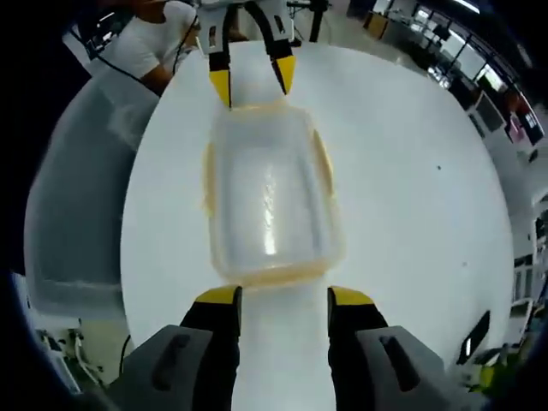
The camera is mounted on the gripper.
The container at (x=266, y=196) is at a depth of 223 mm.
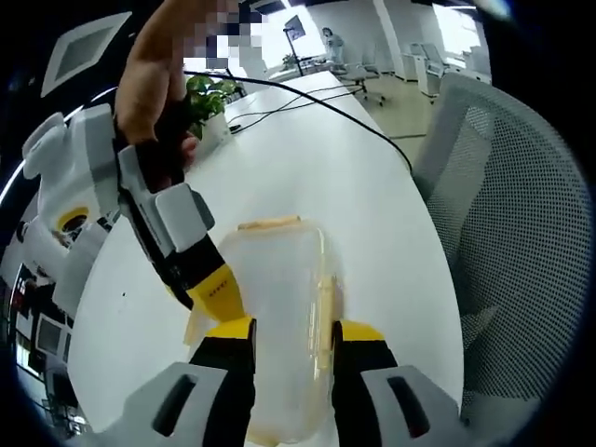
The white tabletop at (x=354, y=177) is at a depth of 293 mm.
